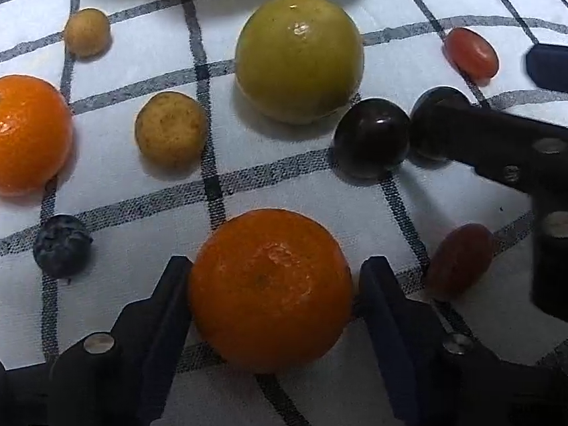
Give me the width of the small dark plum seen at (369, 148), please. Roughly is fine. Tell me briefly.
Probably around 3 cm.

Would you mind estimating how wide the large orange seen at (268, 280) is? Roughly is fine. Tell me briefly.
Probably around 4 cm.

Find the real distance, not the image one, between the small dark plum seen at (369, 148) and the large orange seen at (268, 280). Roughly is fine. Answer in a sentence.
It's about 6 cm.

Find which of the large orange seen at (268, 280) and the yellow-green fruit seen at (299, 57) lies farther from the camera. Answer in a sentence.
The yellow-green fruit is the farther one.

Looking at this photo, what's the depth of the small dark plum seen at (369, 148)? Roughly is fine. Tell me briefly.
Looks like 13 cm.

